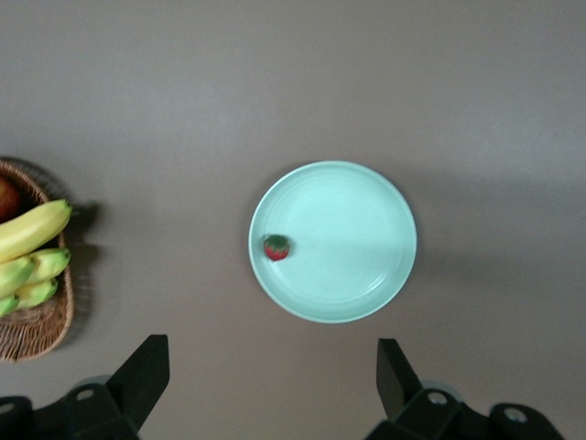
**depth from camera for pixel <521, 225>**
42.8 cm.

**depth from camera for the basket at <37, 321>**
49.6 cm.

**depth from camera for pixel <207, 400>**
51.4 cm.

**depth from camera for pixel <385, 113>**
41.2 cm.

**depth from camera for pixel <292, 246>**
44.9 cm.

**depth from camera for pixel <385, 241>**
43.7 cm.

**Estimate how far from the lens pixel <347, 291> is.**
45.3 cm.

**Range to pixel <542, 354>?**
46.0 cm.

